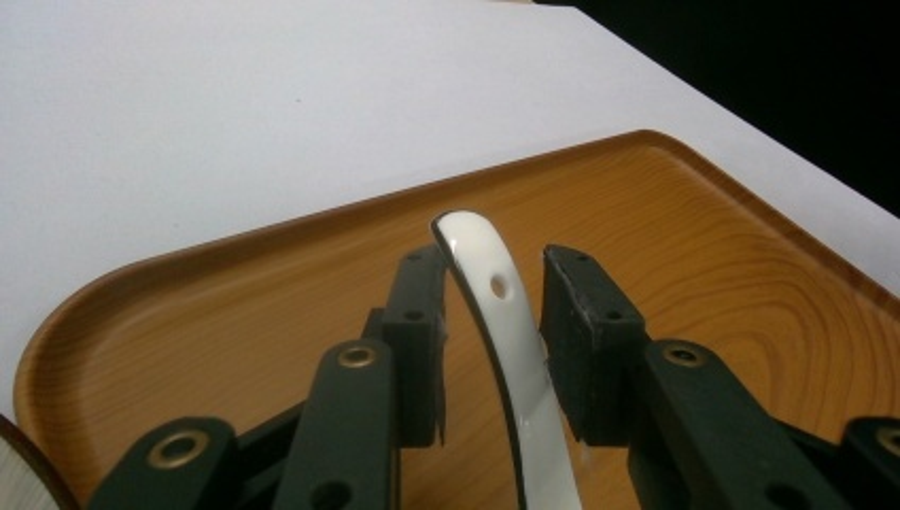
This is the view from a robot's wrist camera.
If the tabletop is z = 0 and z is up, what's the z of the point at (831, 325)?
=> It's 0.0 inches up.
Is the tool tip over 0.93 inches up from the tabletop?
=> Yep
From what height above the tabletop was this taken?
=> The camera is at 5.2 inches.
